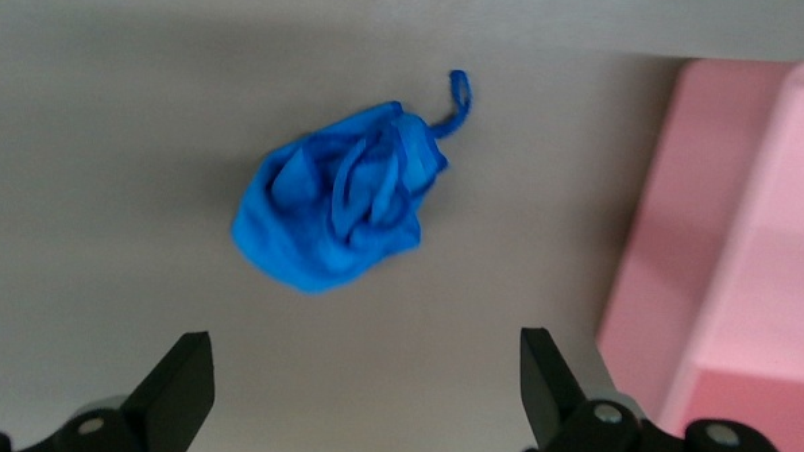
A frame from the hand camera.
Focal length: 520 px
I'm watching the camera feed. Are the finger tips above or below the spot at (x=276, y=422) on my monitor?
Above
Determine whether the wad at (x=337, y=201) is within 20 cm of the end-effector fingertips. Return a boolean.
True
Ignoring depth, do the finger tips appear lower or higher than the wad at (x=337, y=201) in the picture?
Lower
